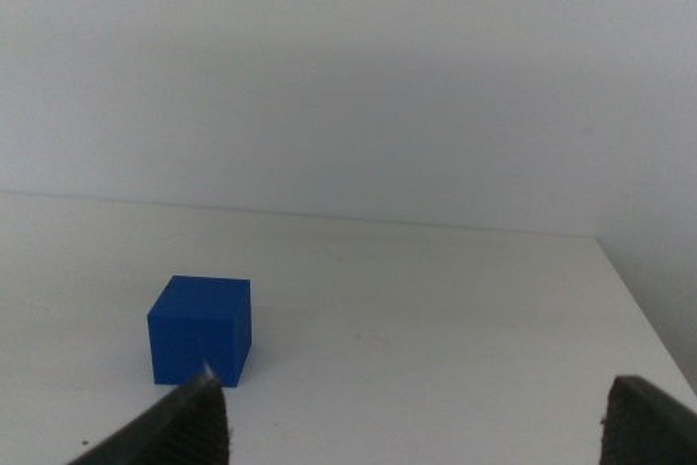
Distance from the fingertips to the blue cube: 0.279 metres.
